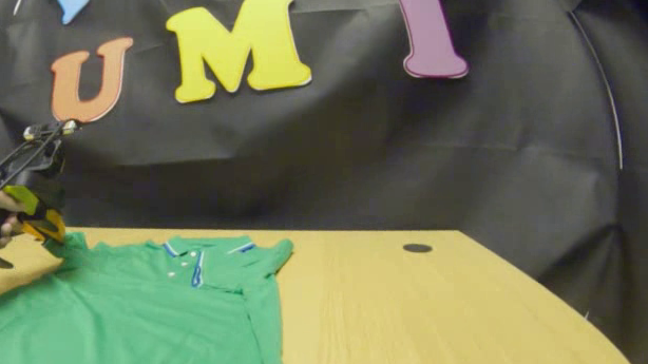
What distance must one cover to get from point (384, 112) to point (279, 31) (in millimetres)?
318

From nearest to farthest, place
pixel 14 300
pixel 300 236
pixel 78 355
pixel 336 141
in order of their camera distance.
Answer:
1. pixel 78 355
2. pixel 14 300
3. pixel 300 236
4. pixel 336 141

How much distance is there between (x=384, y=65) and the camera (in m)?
0.711

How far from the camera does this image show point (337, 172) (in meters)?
0.759

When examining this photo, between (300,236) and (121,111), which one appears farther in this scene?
(121,111)

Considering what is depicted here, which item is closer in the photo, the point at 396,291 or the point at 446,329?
the point at 446,329

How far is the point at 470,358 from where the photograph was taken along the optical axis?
256mm

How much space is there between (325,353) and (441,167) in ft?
1.901

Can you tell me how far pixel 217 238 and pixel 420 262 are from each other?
37.3cm

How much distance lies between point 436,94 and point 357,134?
21.9 centimetres

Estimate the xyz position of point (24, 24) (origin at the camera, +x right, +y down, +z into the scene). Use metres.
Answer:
(-1.029, -0.793, 0.788)

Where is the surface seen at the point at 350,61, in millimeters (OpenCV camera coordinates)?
(80, -302, 716)

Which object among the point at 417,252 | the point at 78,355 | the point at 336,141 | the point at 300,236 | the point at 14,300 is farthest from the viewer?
the point at 336,141

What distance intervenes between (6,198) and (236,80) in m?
0.582

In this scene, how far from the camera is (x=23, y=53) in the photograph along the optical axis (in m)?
0.772

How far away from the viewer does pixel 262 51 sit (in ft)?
2.410

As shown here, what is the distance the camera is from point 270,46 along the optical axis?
733 millimetres

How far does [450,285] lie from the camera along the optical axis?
16.88 inches

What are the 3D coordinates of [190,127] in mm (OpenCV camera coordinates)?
(-309, -157, 757)

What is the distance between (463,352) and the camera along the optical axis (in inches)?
10.43

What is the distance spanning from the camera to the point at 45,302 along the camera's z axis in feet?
0.951

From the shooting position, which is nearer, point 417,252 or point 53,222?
point 53,222

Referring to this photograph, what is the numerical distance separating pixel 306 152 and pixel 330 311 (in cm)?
47.0
